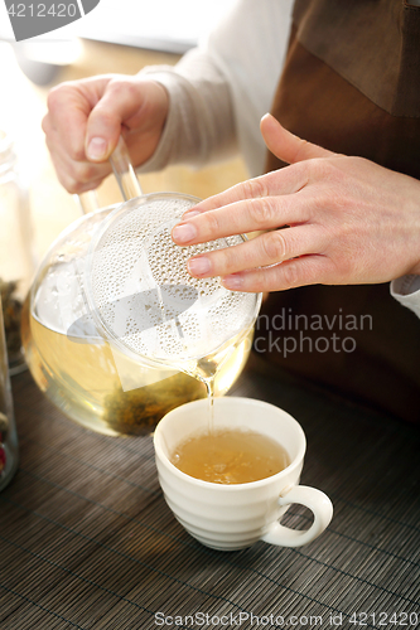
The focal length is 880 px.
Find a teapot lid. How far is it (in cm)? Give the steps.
Position in the image: (160, 286)
Edge pixels: (105, 219), (215, 352)
Apparent span = √((215 - 105)² + (352 - 219)²) = 173 px
Real span ≈ 9.4 cm
Distance = focal length · real span / apparent span = 880 · 9.4 / 173 = 47.8 cm
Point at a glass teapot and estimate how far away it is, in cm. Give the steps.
Position in the image: (105, 354)
Edge pixels: (80, 198), (148, 432)
Apparent span = √((148 - 80)² + (432 - 198)²) = 244 px
Real span ≈ 14.7 cm
Distance = focal length · real span / apparent span = 880 · 14.7 / 244 = 53.0 cm
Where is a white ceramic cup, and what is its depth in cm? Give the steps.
Position in the image: (239, 500)
Edge pixels: (162, 420), (313, 538)
Apparent span = √((313 - 162)² + (538 - 420)²) = 192 px
Real span ≈ 10.7 cm
Distance = focal length · real span / apparent span = 880 · 10.7 / 192 = 49.0 cm
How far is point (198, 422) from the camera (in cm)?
53.1
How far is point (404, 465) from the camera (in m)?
0.585
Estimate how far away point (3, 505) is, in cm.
55.6
